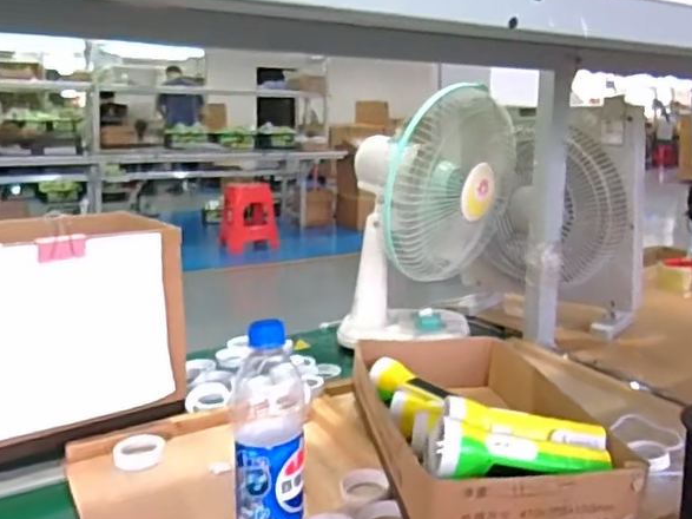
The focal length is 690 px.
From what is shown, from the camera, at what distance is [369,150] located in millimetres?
1221

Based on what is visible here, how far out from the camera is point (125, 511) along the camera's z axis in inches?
30.97

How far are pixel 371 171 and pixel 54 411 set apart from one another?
2.030ft

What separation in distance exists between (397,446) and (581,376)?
0.515 meters

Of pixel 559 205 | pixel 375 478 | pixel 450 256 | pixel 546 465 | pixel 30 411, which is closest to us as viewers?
pixel 546 465

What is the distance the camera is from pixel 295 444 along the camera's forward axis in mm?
612

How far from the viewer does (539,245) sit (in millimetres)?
1157

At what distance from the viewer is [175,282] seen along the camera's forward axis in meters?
0.943

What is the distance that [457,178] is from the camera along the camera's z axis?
1150 mm

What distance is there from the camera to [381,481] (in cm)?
78.4

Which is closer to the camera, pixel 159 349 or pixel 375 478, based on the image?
pixel 375 478

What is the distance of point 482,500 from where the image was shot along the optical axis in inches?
23.54

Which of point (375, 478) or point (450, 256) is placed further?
point (450, 256)

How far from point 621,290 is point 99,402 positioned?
2.956 ft

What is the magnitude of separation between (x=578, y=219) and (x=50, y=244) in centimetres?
83.9

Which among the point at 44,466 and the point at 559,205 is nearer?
the point at 44,466

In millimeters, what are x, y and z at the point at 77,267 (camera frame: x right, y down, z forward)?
(-312, 4, 886)

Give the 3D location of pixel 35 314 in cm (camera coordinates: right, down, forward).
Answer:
(-34.7, 5.8, 86.5)

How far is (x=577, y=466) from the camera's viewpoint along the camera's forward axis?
2.051 ft

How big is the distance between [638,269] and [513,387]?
0.448 metres

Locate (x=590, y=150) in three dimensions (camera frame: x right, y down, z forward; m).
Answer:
(0.467, -0.207, 1.242)

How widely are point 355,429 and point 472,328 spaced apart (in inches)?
19.66

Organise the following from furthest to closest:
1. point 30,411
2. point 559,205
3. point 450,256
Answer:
1. point 450,256
2. point 559,205
3. point 30,411
